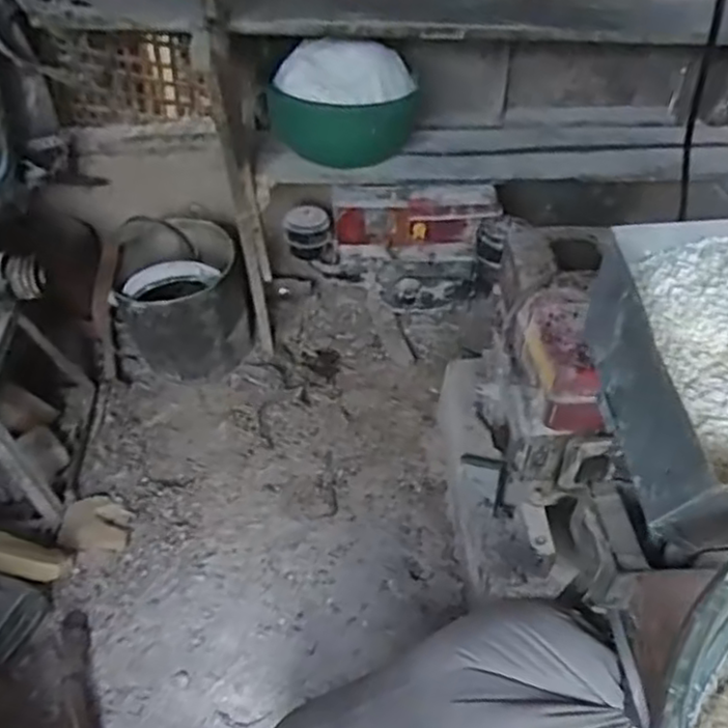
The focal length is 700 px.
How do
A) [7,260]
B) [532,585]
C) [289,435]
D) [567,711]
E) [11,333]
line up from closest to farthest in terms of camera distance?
[567,711], [532,585], [7,260], [11,333], [289,435]

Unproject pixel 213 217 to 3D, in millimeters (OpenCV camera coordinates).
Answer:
(-440, -416, 2201)

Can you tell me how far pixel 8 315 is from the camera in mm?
1778

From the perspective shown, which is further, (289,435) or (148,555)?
(289,435)

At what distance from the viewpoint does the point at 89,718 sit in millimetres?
1405

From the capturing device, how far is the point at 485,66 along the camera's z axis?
211.5 centimetres

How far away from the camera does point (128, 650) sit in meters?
1.546

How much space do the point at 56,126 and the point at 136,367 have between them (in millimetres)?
705

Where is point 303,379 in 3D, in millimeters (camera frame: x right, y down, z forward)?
(-178, 56, 2141)

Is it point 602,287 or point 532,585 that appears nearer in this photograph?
point 602,287

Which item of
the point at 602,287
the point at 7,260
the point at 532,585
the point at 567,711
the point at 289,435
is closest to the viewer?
the point at 602,287

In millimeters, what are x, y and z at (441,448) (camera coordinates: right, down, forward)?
(211, 235, 1878)

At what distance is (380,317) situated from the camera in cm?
227.5

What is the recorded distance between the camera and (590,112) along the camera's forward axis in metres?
2.349

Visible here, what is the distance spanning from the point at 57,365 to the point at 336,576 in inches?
38.12

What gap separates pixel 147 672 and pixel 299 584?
0.385 meters

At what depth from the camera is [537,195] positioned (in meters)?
2.258

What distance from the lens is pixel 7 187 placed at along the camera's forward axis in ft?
6.524

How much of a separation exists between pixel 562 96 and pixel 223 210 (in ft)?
3.631

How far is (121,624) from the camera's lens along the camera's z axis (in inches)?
62.47

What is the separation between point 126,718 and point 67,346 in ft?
4.027

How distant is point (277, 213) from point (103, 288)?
519 mm

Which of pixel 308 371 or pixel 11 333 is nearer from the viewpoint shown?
pixel 11 333
